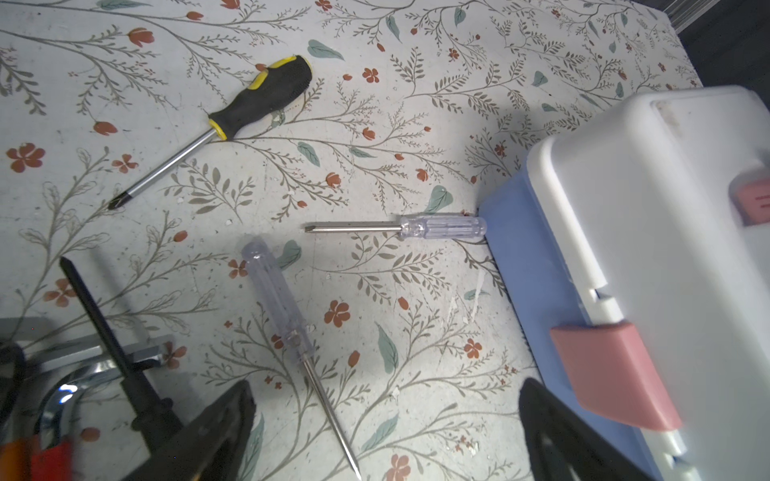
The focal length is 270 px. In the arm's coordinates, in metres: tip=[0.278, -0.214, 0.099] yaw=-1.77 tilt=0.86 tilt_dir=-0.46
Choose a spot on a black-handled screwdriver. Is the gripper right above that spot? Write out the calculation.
Black-handled screwdriver: pixel (282, 82)
Spot straight below the gripper: (342, 374)
Gap right in the image ≈ -0.057 m
Gap up in the image ≈ 0.182 m
Image right, in the arm's axes = (cos(yaw), sin(yaw)) = (cos(-1.77), sin(-1.77)) = (-0.198, -0.980)
Image up, in the arm's axes = (-sin(yaw), cos(yaw)) = (0.980, -0.198)
Move = gap right × image right + gap up × image up = -0.057 × (-0.198, -0.980) + 0.182 × (0.980, -0.198) = (0.190, 0.020) m
New position = tip + move = (0.278, -0.214) + (0.190, 0.020) = (0.468, -0.194) m
Length of the move = √(0.190² + 0.020²) = 0.191 m
Lined up (within 0.02 m)? 0.191 ≥ 0.02, so no
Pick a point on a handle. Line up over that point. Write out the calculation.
Handle: pixel (429, 226)
Spot straight below the gripper: (342, 374)
Gap right in the image ≈ 0.061 m
Gap up in the image ≈ 0.098 m
Image right, in the arm's axes = (cos(yaw), sin(yaw)) = (cos(-1.77), sin(-1.77)) = (-0.198, -0.980)
Image up, in the arm's axes = (-sin(yaw), cos(yaw)) = (0.980, -0.198)
Move = gap right × image right + gap up × image up = 0.061 × (-0.198, -0.980) + 0.098 × (0.980, -0.198) = (0.084, -0.079) m
New position = tip + move = (0.278, -0.214) + (0.084, -0.079) = (0.362, -0.293) m
Length of the move = √(0.084² + (-0.079)²) = 0.115 m
Lined up to begin with (within 0.02 m)? 0.115 ≥ 0.02, so no
